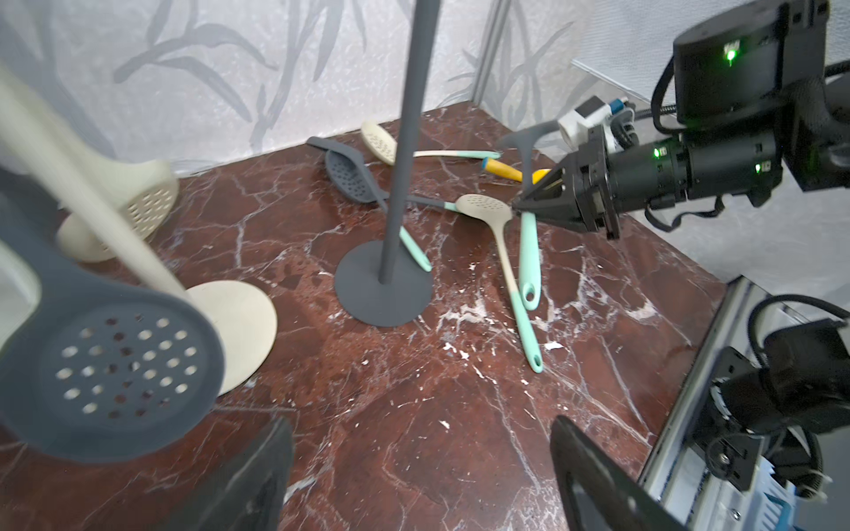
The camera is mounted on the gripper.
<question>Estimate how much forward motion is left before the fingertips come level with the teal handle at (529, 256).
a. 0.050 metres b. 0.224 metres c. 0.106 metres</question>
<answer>b. 0.224 metres</answer>
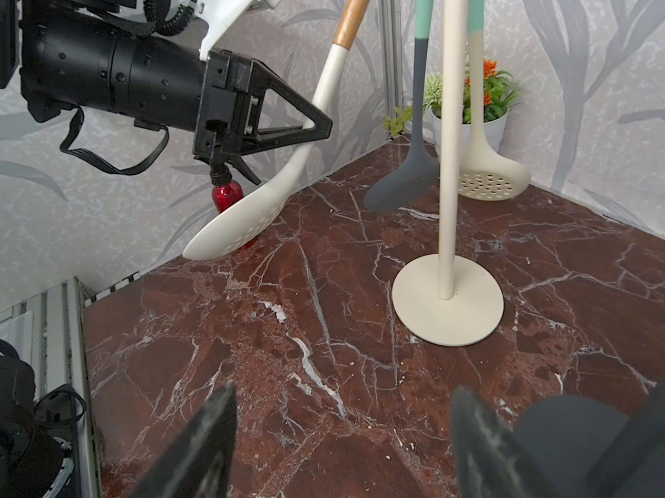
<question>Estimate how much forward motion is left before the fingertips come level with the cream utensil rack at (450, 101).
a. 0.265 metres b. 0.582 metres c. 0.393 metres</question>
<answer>a. 0.265 metres</answer>
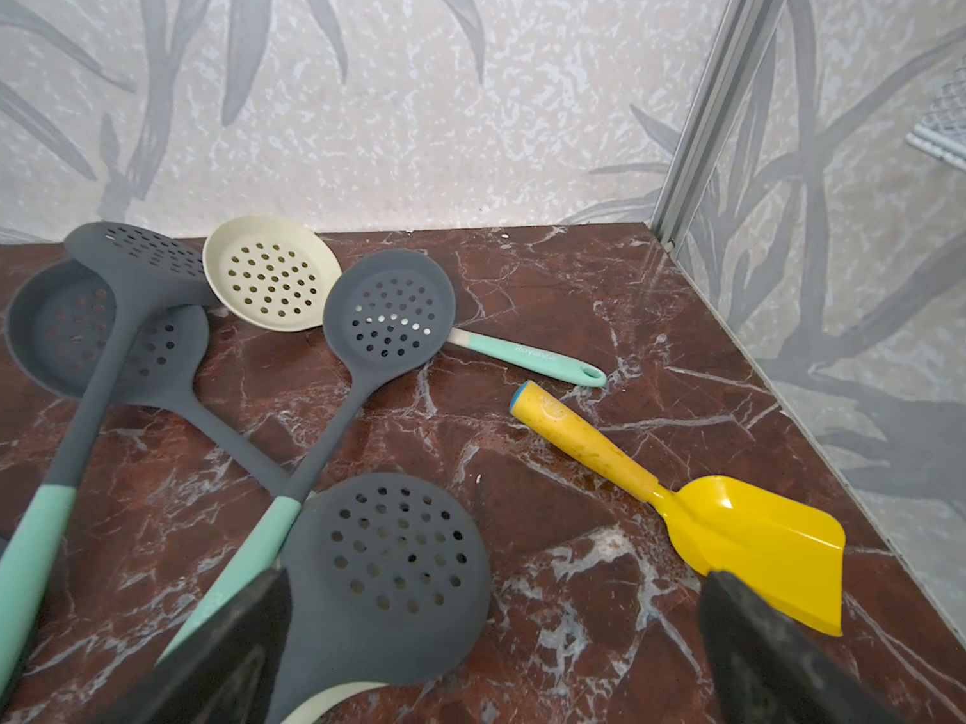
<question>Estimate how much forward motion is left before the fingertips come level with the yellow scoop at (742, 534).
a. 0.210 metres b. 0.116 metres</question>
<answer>b. 0.116 metres</answer>
